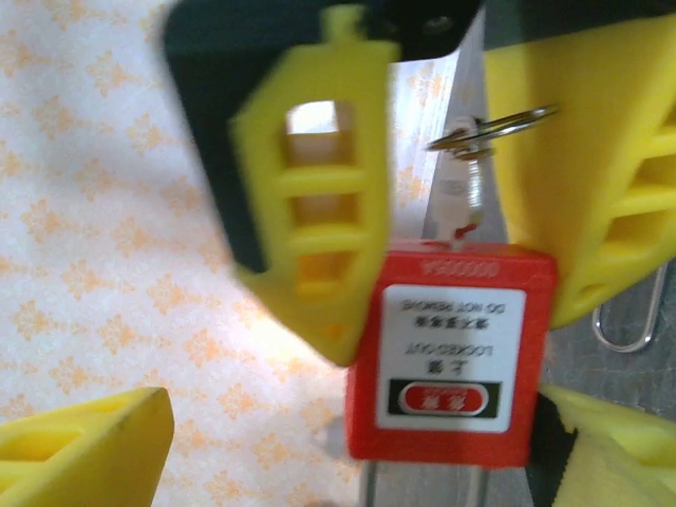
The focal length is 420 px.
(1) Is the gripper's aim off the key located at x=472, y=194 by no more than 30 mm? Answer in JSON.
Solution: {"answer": false}
